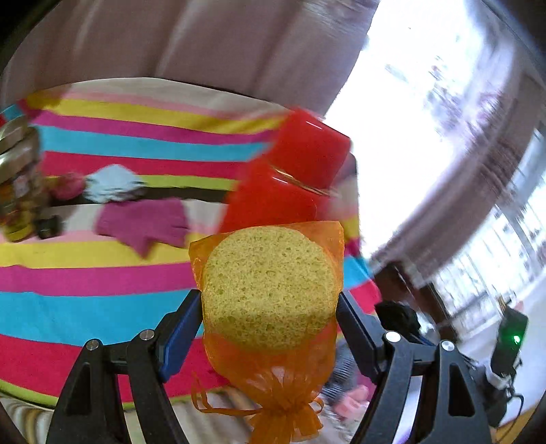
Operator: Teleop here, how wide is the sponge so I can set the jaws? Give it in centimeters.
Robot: Approximately 7.1 cm.
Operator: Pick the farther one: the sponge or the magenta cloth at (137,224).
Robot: The farther one is the magenta cloth.
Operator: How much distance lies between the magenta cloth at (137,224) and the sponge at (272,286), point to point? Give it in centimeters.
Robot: Somewhere around 26.4 cm.
